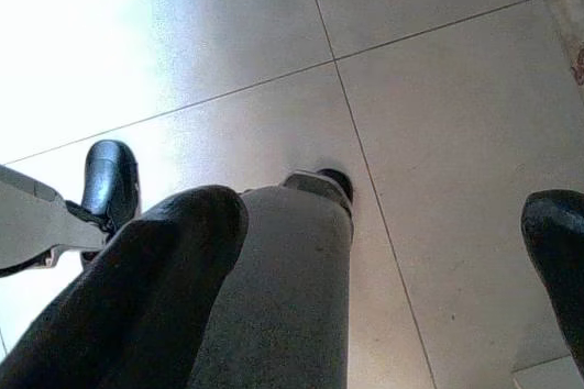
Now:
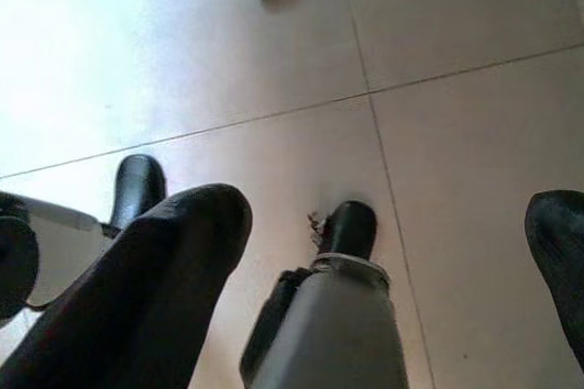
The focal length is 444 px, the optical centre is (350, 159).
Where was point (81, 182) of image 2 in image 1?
[51, 174]
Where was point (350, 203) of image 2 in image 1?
[324, 171]
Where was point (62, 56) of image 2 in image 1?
[22, 48]
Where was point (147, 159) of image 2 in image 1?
[116, 144]
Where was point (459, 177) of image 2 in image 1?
[430, 135]
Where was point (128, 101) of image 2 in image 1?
[93, 88]
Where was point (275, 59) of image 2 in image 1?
[238, 34]
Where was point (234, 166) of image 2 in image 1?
[206, 143]
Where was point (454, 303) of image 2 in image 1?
[437, 262]
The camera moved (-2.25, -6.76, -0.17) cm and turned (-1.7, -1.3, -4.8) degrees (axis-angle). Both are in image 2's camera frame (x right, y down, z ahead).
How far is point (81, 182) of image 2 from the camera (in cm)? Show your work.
In image 1: (51, 174)
Lens distortion: small
Corrected for the turn = (51, 174) rotated by (1.7, 1.3, 4.8) degrees = (66, 136)
Shift in y = 136 - 182 = -46 px
Pixels from centre = 136 - 159 = -23 px
Depth = (focal length × move down - pixels from centre × move ahead) / shift = (444 × (-6.76) - (-23) × (-0.17)) / (-46) = (-3001.44 - 3.91) / (-46) = -3005.35 / (-46) = 65.3 cm
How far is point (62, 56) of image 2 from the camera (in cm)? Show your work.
In image 1: (22, 48)
Lens distortion: small
Corrected for the turn = (22, 48) rotated by (1.7, 1.3, 4.8) degrees = (45, 9)
Shift in y = 9 - 56 = -47 px
Pixels from centre = 9 - 159 = -150 px
Depth = (focal length × move down - pixels from centre × move ahead) / shift = (444 × (-6.76) - (-150) × (-0.17)) / (-47) = (-3001.44 - 25.5) / (-47) = -3026.94 / (-47) = 64.4 cm
